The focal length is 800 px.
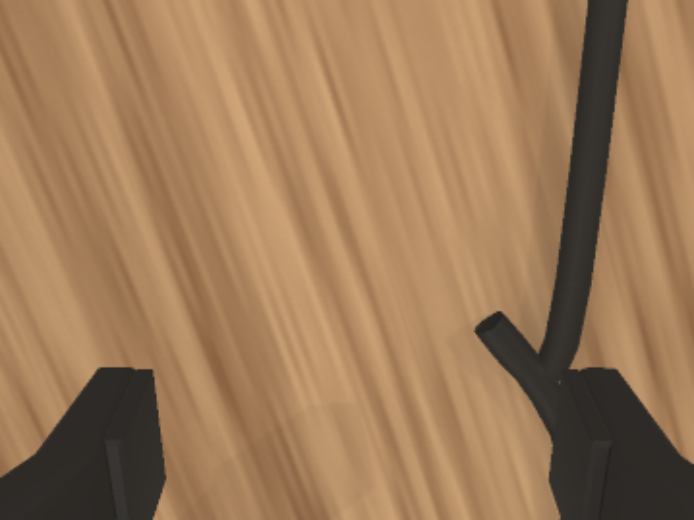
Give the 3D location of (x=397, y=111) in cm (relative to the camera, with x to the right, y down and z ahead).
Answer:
(0.8, -2.4, 12.9)

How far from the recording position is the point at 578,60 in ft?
0.413

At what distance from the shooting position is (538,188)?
0.431ft

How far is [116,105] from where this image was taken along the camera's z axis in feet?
0.425

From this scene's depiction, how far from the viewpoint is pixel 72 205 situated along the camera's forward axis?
0.134 metres

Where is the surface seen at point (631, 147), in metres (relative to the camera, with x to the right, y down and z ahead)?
(0.046, -0.018, 0.129)

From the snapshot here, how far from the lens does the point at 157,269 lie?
13.7 cm

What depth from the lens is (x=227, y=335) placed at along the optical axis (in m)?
0.139

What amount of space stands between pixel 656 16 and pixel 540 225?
0.121 ft

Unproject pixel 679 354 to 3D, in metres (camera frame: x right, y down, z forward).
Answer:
(0.057, 0.016, 0.138)

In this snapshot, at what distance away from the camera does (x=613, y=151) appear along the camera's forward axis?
129 mm

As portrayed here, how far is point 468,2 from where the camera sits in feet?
0.407

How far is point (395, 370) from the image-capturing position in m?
0.140
